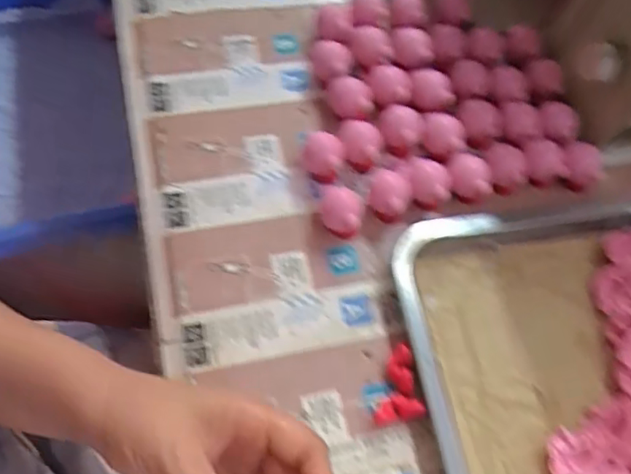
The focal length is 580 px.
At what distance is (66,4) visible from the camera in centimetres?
87.1

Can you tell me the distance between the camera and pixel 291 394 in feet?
1.173

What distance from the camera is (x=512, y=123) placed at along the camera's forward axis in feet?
1.410

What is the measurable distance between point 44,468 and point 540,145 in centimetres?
39.6

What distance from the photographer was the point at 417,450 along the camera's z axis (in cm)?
35.1

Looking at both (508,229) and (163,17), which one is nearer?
(508,229)

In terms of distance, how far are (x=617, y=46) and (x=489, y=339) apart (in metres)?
0.219

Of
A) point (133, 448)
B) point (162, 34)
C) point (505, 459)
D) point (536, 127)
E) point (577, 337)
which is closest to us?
point (133, 448)

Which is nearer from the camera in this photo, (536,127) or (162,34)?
(536,127)

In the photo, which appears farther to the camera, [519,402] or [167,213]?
[167,213]

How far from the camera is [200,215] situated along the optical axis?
0.403m

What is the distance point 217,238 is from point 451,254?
16.1 cm

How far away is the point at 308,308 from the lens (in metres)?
0.384

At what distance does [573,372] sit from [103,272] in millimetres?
471

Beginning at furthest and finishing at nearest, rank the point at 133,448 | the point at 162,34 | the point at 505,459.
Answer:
the point at 162,34 → the point at 505,459 → the point at 133,448

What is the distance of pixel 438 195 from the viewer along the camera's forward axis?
1.297ft

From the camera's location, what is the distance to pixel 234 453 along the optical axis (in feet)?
0.908

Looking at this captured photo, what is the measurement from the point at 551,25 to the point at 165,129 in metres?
0.306

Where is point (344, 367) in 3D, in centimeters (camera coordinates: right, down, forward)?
(1.8, 8.2, 36.8)

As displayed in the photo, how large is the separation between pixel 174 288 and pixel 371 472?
16.7 centimetres

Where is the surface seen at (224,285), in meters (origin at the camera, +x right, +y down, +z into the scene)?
(-0.060, 0.032, 0.385)

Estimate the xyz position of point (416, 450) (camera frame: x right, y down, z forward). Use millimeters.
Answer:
(61, 129, 351)

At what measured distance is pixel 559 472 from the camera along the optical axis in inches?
13.40
